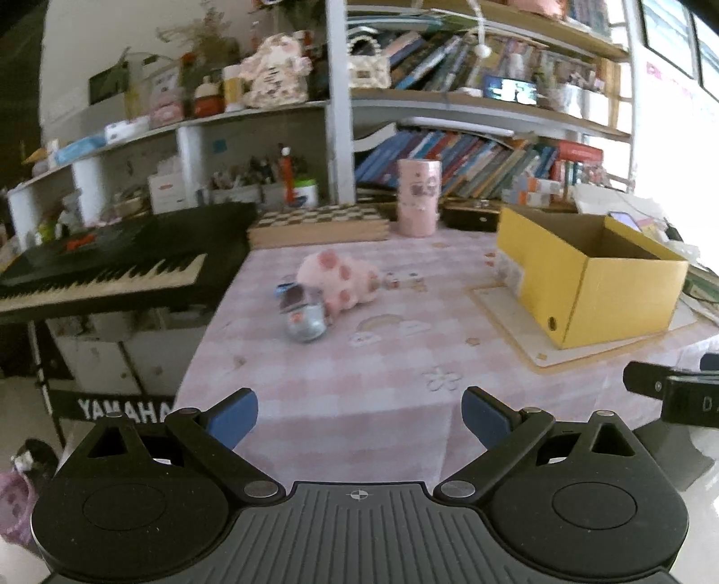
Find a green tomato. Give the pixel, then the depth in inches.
This photo doesn't show any green tomato.
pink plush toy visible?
Yes
